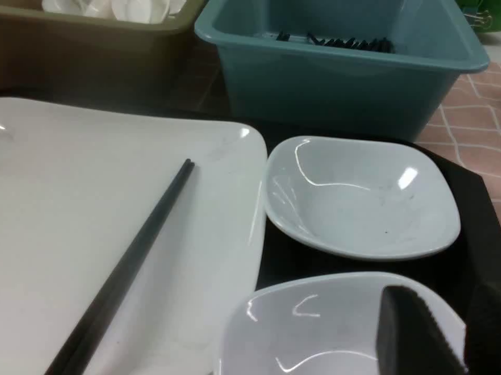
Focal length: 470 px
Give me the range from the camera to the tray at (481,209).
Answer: 31.3 cm
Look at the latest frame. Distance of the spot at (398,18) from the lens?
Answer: 58.4 cm
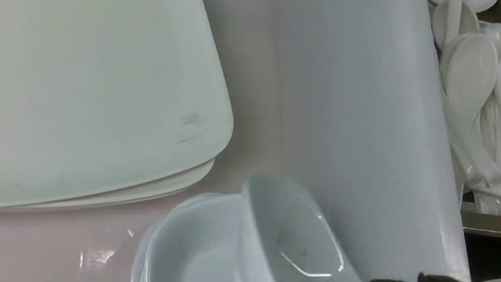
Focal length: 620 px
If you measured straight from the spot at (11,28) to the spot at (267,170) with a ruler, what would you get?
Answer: 21.9 cm
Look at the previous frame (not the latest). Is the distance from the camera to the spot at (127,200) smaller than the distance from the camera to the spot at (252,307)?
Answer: No
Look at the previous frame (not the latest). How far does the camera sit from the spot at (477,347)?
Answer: 9.9 cm
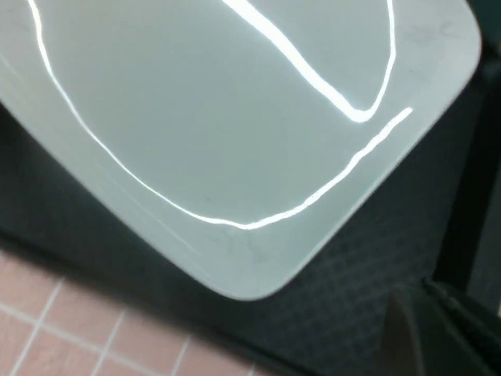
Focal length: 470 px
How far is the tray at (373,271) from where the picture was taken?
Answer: 34.6 cm
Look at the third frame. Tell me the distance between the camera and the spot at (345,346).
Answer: 32.7 cm
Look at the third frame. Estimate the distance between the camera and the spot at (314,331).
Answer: 32.9 cm
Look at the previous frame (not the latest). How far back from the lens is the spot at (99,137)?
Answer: 41.6 cm
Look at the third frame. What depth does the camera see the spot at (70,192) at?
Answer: 34.3 cm
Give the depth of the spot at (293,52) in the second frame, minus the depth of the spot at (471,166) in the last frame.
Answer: 13.8 cm
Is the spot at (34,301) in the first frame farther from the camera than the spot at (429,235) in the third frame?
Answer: No
